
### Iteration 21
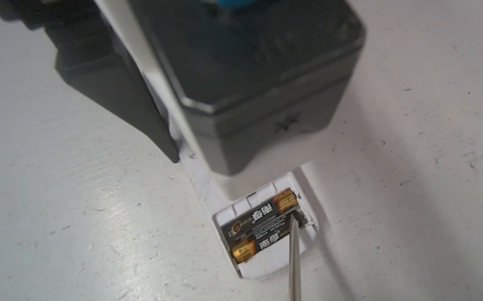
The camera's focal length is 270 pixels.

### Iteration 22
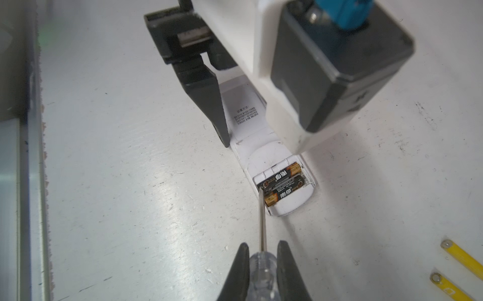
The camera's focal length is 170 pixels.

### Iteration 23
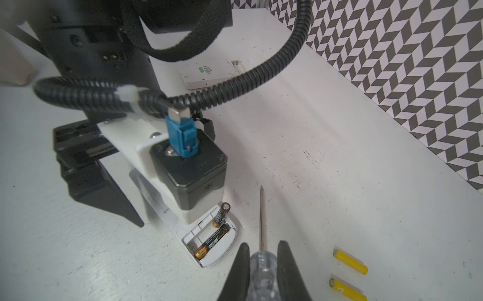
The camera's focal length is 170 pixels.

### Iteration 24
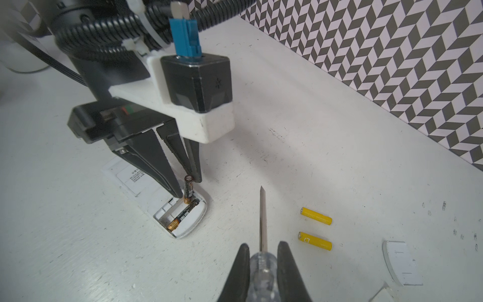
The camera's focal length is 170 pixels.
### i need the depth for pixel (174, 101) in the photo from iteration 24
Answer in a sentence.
The distance from the camera to pixel (174, 101) in the photo from iteration 24 is 9.7 cm.

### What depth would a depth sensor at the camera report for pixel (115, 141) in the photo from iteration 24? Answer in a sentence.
The distance between the lens and pixel (115, 141) in the photo from iteration 24 is 13.3 cm.

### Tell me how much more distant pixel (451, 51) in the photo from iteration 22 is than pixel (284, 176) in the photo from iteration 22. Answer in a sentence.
Seen from the camera, pixel (451, 51) in the photo from iteration 22 lies further off than pixel (284, 176) in the photo from iteration 22 by about 9.6 cm.

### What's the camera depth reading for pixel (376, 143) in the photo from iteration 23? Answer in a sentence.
The distance from the camera to pixel (376, 143) in the photo from iteration 23 is 36.4 cm.

